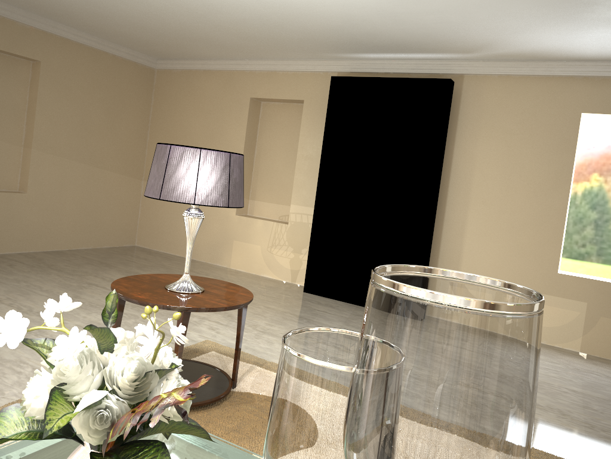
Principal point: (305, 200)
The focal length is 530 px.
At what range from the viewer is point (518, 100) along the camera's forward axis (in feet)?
15.1

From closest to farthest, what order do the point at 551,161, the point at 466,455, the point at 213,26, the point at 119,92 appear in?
the point at 466,455, the point at 551,161, the point at 213,26, the point at 119,92

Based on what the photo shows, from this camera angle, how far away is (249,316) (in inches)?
162

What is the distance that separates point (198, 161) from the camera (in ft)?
7.66

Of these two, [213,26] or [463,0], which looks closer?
[463,0]

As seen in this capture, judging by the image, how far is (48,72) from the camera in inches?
212

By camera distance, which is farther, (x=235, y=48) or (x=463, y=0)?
(x=235, y=48)

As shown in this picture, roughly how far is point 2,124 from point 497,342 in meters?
5.66

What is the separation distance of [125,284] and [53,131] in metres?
3.68

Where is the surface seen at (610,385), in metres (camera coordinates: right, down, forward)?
(2.05, 1.24, 3.55)

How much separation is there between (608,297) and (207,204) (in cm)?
351

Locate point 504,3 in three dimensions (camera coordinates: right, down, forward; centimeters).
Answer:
(125, -124, 333)

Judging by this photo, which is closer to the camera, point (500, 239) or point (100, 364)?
point (100, 364)

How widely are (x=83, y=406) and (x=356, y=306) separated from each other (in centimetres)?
405

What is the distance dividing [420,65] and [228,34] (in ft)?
6.00

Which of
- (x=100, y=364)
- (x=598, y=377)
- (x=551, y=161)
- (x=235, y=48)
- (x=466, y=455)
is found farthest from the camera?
(x=235, y=48)

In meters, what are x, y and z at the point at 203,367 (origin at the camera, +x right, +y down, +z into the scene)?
(-0.54, 0.88, 2.79)

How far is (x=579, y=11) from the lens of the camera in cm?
330

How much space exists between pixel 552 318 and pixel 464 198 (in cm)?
124

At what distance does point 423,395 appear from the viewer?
634mm

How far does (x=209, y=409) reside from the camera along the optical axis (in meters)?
2.42

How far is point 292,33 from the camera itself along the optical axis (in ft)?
15.2

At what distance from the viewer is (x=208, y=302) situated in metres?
2.38
